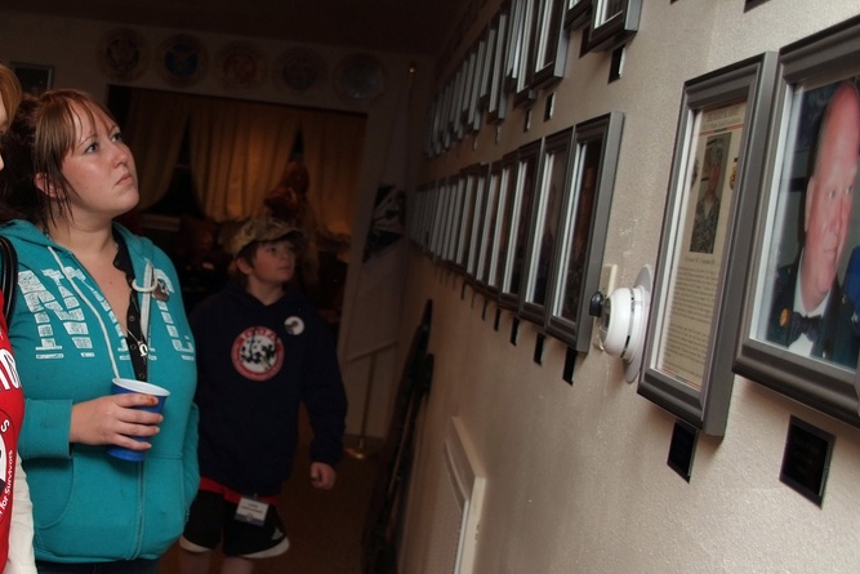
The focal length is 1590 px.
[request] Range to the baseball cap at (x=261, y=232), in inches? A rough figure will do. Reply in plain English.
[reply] The depth of the baseball cap at (x=261, y=232) is 163 in.
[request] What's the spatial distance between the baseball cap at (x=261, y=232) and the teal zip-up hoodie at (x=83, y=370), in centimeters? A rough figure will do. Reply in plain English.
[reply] A string stretched from the baseball cap at (x=261, y=232) to the teal zip-up hoodie at (x=83, y=370) would measure 172 cm.
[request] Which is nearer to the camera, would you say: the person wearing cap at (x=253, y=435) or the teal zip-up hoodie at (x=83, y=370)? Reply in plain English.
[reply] From the camera's viewpoint, the closer of the person wearing cap at (x=253, y=435) and the teal zip-up hoodie at (x=83, y=370) is the teal zip-up hoodie.
